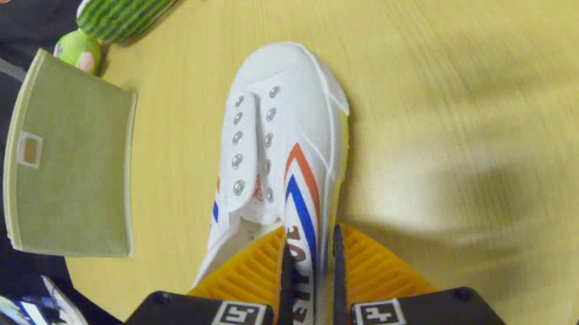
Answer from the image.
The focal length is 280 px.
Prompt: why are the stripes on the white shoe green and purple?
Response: They aren't, the stripes on the shoe are red and blue.

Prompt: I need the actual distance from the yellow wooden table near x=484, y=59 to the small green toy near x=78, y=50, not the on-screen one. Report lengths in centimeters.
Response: 70.7 cm

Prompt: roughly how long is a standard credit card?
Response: A standard credit card is about 8.6 cm long.

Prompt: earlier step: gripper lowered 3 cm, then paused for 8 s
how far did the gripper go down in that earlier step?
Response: 3 cm

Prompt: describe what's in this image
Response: A gripper with orange fingers is at a white shoe with red and blue stripes on a wooden table, with a green fabric box and some green items off to the left.

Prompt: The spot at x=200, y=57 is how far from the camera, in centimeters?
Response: 30.2 cm

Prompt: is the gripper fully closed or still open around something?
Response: Open, around the shoe

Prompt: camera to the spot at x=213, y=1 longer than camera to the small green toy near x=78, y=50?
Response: no

